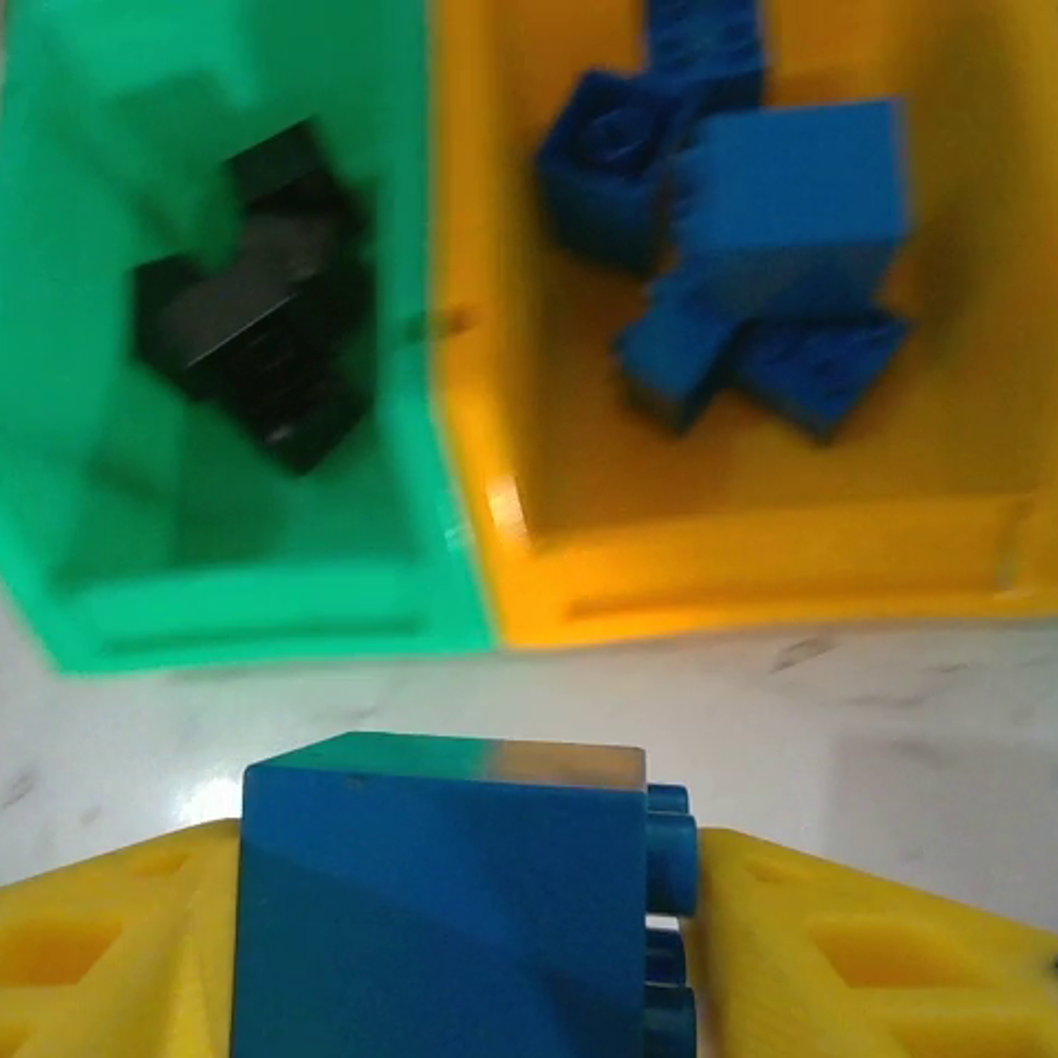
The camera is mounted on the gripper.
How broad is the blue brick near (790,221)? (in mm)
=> 44 mm
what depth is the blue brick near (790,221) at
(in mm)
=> 170 mm
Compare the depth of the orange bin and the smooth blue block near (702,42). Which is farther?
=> the smooth blue block
